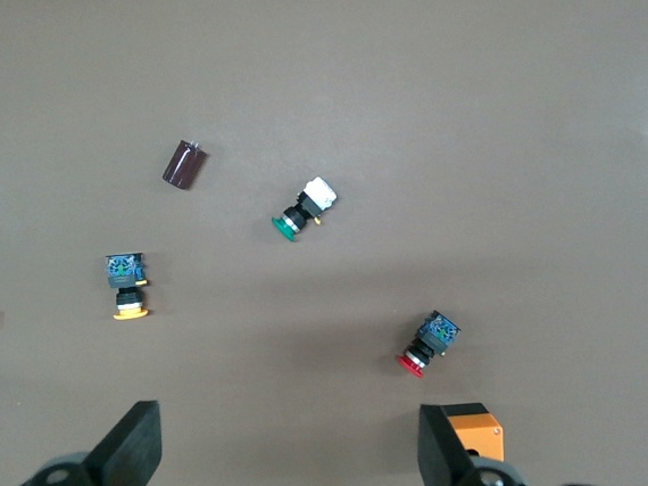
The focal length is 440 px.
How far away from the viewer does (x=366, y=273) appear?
1.788 ft

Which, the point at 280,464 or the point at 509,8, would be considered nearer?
the point at 509,8

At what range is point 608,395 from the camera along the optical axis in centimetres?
55.7

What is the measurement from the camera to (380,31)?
52.0cm

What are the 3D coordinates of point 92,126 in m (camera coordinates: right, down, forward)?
(-0.281, -0.141, 0.532)

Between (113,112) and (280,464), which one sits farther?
(280,464)

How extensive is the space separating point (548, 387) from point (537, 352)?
50mm

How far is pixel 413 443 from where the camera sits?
56.4cm

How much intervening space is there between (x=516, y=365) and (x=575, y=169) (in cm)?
25.4

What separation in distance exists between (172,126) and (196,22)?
0.410ft

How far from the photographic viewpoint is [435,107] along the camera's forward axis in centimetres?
52.7

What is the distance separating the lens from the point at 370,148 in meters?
0.532

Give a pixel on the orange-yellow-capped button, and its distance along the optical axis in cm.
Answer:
[129,285], 52.0 cm

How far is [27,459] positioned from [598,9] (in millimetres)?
908

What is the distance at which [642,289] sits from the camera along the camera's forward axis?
0.544m

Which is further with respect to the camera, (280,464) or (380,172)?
(280,464)

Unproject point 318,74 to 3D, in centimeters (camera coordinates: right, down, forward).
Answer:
(-0.6, -19.9, 52.5)

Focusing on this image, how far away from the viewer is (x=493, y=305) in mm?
547
